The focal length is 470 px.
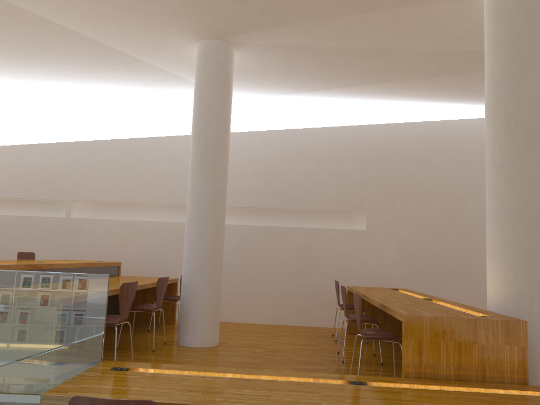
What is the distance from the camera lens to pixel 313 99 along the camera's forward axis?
22.3 ft

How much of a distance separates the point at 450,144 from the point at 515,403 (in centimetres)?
486

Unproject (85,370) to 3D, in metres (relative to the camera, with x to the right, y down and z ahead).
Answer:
(-1.07, 0.98, 2.71)

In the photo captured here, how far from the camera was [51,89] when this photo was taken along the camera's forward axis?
6.93m

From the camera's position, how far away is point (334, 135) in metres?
6.84

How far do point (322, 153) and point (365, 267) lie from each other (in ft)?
5.72

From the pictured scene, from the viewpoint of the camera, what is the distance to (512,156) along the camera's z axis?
138 inches

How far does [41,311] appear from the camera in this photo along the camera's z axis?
3.03m

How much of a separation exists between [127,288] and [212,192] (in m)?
1.58

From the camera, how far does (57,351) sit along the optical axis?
2504 mm

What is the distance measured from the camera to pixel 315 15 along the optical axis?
4416 millimetres

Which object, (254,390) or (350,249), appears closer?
(254,390)

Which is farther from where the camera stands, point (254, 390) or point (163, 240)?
point (163, 240)

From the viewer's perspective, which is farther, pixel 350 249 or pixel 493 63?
pixel 350 249

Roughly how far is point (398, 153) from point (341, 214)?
47.5 inches

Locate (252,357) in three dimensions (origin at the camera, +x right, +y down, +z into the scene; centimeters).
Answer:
(-16, 145, 437)

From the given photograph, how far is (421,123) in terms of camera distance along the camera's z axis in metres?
6.80

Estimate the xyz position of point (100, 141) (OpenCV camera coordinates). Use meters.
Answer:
(-2.54, -0.92, 7.01)

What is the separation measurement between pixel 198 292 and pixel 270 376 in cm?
212

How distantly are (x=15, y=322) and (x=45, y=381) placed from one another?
0.80m

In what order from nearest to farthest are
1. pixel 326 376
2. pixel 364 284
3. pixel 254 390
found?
pixel 254 390 < pixel 326 376 < pixel 364 284

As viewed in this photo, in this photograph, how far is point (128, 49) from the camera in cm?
562

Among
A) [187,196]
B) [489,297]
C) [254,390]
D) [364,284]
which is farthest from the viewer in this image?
[364,284]
